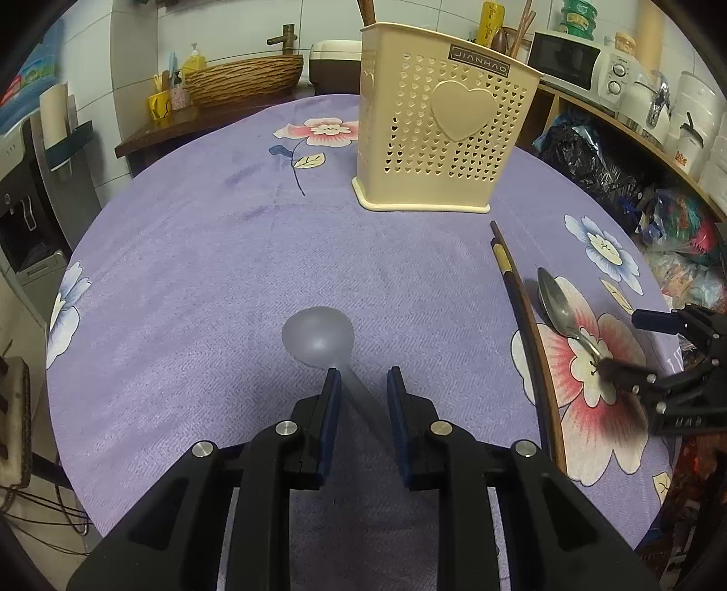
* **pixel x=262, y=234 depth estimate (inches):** 7.5
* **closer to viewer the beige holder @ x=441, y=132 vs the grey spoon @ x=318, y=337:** grey spoon
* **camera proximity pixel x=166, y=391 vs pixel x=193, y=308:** pixel x=166, y=391
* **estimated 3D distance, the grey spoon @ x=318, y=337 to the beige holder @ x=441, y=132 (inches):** 6.7
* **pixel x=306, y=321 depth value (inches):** 5.8
